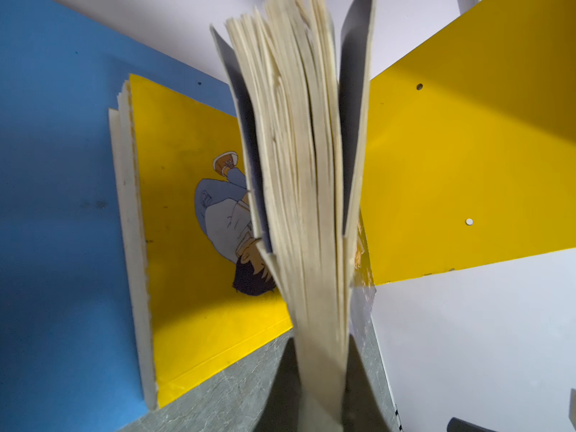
the camera and the yellow book @ [189, 224] less than 0.096 meters apart? Answer: no
how far apart the yellow book @ [189, 224] and the spot at pixel [70, 86] Answer: 0.088 meters
How far from the camera would you say the spot at pixel [513, 241] is? Answer: 0.171 meters
Is it the spot at pixel [334, 91] or the spot at pixel [43, 35] that's closer to the camera? Answer: the spot at pixel [334, 91]
The spot at pixel [432, 236] — depth? Answer: 0.211 meters
